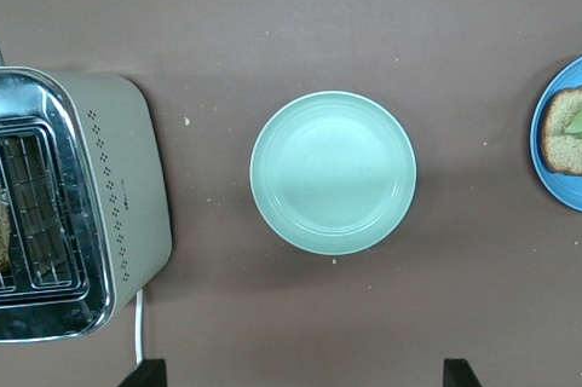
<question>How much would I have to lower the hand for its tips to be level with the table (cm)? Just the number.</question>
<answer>43.2</answer>
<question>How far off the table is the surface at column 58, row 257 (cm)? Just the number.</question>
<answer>17.0</answer>
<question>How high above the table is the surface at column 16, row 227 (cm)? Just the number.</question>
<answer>18.0</answer>
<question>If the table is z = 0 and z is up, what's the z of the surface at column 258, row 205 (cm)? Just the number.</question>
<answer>2.2</answer>
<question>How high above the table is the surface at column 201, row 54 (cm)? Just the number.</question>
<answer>0.0</answer>
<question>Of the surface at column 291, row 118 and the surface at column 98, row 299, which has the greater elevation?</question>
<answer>surface at column 98, row 299</answer>
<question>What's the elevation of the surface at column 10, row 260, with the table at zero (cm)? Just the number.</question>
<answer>18.1</answer>
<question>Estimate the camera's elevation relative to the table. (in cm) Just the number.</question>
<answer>57.9</answer>
